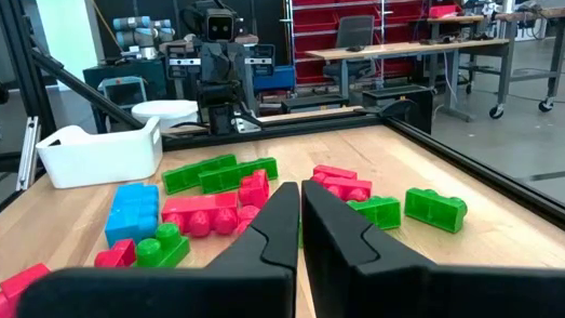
Question: Which side of the blue block located at 131,221 would I tap, left or right as seen in the image, to move it closer to the green block located at 433,209?
Answer: left

Question: If the photo is flipped horizontally, on which side of the green block located at 433,209 would the blue block located at 131,221 appear: right or left?
Answer: right

